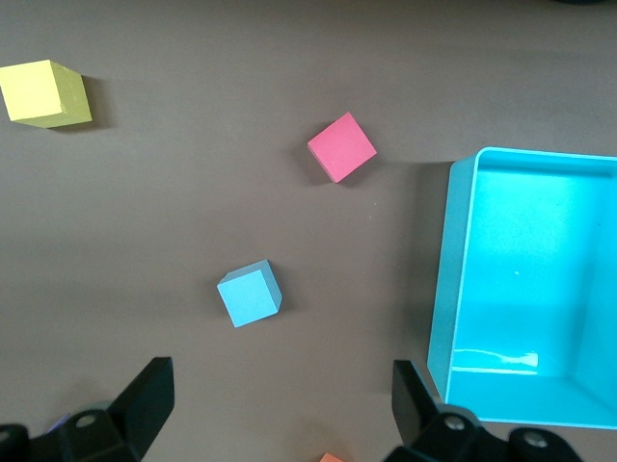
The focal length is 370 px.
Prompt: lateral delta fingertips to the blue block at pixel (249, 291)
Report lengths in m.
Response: left 0.062 m

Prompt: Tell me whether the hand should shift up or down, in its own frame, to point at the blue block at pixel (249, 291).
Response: down

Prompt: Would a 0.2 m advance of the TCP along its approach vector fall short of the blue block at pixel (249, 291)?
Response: yes

